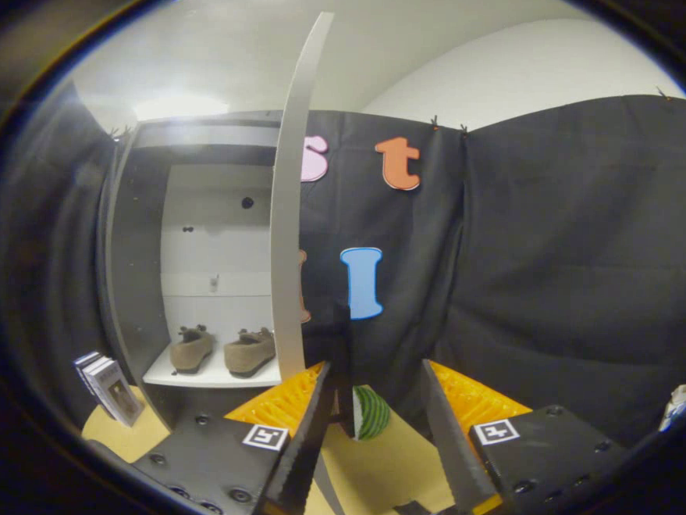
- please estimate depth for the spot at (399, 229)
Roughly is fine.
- 102 cm.
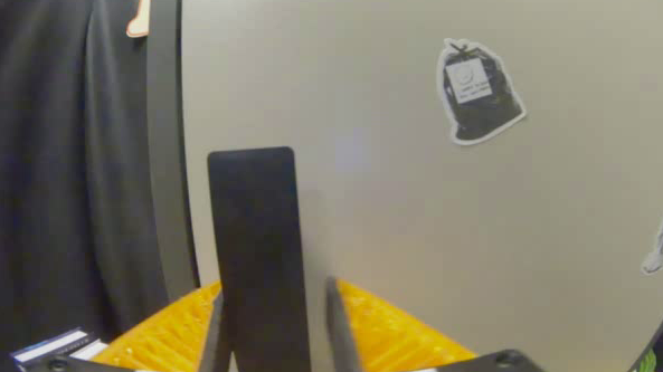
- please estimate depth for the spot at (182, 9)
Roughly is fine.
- 16 cm.
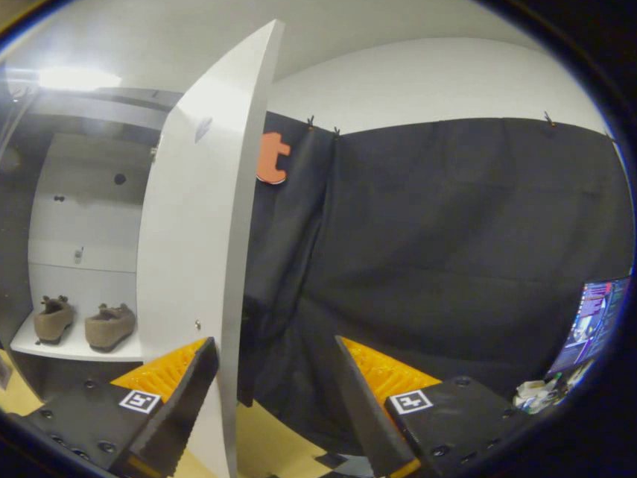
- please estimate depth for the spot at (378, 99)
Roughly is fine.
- 120 cm.
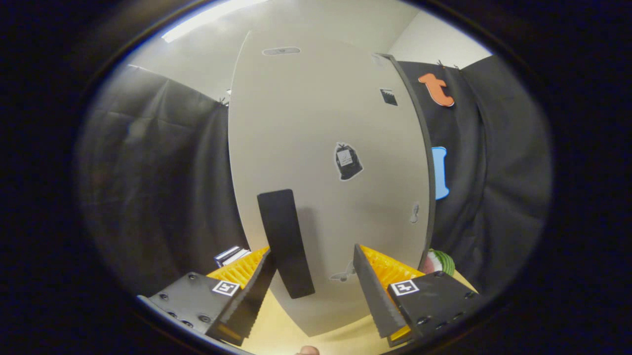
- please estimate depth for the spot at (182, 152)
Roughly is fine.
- 56 cm.
